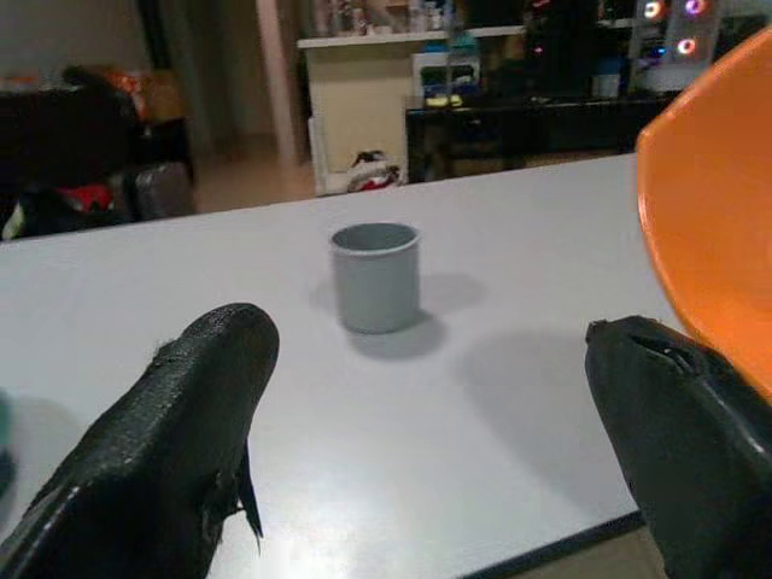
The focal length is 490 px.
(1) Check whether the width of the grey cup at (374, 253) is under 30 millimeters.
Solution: no
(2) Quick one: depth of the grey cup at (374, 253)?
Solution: Roughly 37.6 centimeters from the viewpoint.
